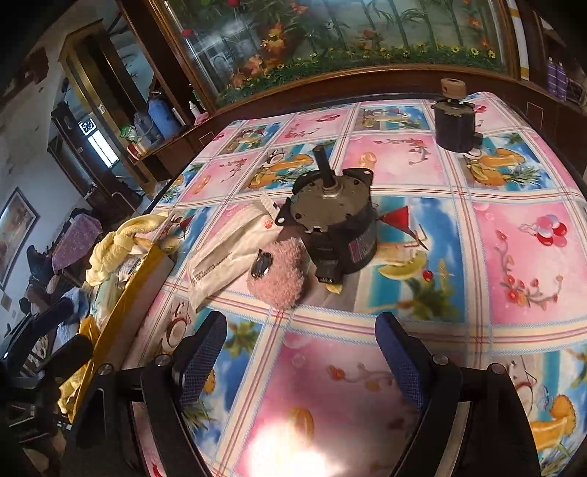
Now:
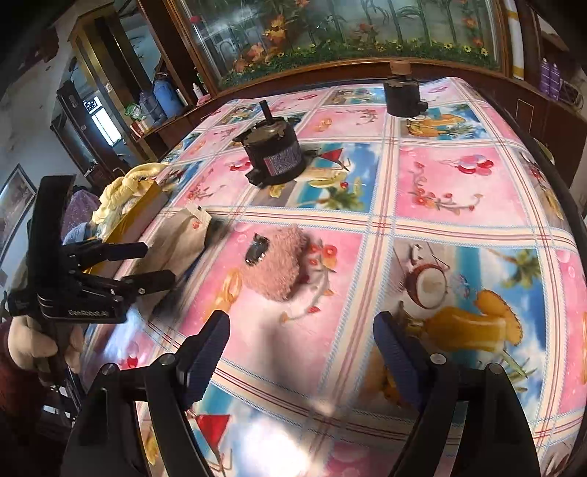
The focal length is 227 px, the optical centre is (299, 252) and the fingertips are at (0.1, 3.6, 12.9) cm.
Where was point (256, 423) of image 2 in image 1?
out of view
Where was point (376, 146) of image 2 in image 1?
[447, 203]
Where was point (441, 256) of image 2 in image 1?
[531, 369]
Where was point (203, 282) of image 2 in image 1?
[255, 418]
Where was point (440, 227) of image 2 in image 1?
[532, 331]
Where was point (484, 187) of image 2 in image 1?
[563, 265]
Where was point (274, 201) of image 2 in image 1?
[335, 300]
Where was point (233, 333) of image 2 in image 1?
out of view
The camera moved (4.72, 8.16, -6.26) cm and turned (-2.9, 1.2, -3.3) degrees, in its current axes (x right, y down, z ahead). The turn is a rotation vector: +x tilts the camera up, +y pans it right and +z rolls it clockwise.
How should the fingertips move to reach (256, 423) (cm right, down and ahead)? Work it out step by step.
In image 1: out of view, so can't triangulate
Depth by eye ≈ 11.1 cm
Right of the camera ≈ -2.7 cm
Down from the camera ≈ 10.8 cm
Offset = (right, down, depth) − fingertips = (-2.7, 10.8, 11.1) − (0.1, 3.6, 12.9) = (-2.8, 7.2, -1.8) cm
Would closing now pinch that exact spot? no
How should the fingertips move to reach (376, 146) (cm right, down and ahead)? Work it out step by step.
In image 1: (447, 203)
Lens distortion: too large to triangulate
Depth by eye ≈ 24.3 cm
Right of the camera ≈ 9.4 cm
Down from the camera ≈ -12.9 cm
Offset = (right, down, depth) − fingertips = (9.4, -12.9, 24.3) − (0.1, 3.6, 12.9) = (9.3, -16.5, 11.4) cm
Would closing now pinch that exact spot? no
